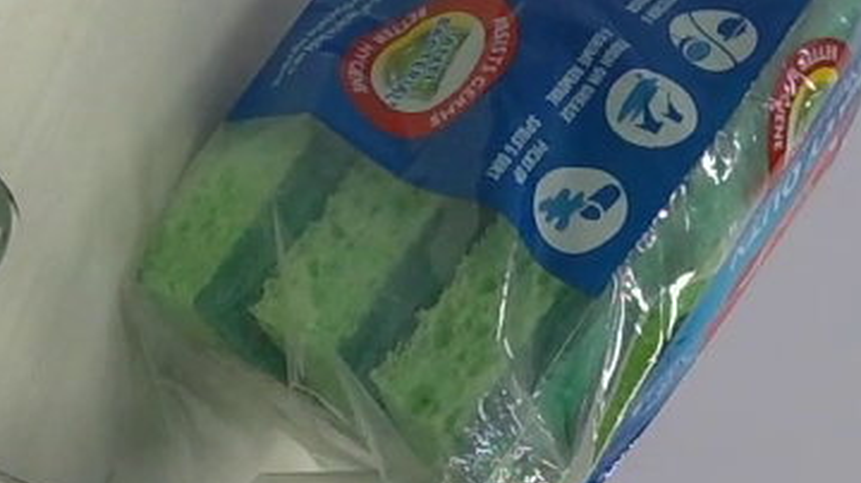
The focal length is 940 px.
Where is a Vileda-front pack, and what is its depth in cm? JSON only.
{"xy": [491, 194], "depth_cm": 11.0}
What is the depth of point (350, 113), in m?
0.118
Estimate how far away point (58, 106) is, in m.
0.098
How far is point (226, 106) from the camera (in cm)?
13.3
